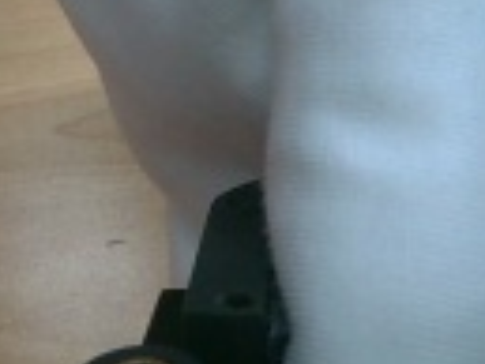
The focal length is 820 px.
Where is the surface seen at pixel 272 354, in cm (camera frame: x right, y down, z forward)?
(0.3, 1.6, 7.6)

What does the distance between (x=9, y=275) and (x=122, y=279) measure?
31mm

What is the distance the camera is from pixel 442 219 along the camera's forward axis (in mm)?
67

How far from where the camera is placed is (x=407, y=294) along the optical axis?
67 millimetres

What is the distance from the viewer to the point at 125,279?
236 mm

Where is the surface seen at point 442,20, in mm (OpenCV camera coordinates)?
(17, -14, 70)

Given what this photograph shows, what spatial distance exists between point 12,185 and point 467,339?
0.641 ft

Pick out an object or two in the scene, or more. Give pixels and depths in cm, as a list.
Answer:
- cloth [400, 31]: 7.0 cm

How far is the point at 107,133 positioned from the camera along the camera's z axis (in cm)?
24.8

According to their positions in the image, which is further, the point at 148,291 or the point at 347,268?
the point at 148,291

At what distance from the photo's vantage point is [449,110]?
69 millimetres

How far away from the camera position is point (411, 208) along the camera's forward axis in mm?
68

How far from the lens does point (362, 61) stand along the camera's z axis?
0.231 feet

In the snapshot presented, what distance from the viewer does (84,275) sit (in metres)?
0.236

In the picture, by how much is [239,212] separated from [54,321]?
149mm
